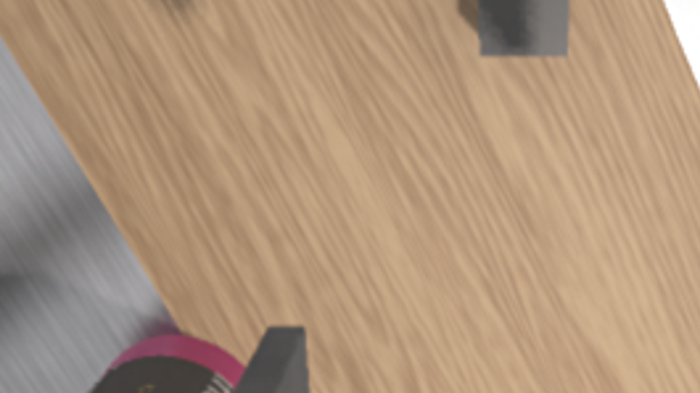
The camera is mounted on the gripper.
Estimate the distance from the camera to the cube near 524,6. Around 0.283 meters.
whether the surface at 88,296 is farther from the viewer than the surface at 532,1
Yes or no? Yes
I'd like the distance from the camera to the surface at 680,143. About 0.316 meters.
